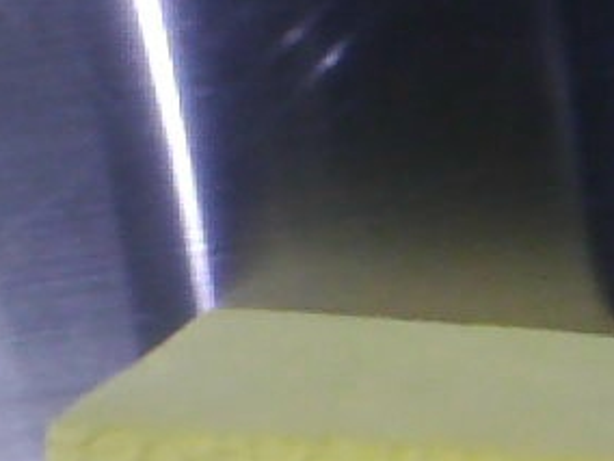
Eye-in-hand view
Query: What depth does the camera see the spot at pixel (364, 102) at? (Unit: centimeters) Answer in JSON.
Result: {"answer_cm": 13.9}
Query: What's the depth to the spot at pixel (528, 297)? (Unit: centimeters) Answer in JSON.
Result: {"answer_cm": 14.0}
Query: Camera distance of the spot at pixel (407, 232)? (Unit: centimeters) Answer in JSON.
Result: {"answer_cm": 14.1}
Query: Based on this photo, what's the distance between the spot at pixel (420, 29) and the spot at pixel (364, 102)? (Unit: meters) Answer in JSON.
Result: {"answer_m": 0.012}
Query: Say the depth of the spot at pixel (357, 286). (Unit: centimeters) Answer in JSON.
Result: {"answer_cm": 14.3}
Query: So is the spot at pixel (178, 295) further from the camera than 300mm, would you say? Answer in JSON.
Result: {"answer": false}
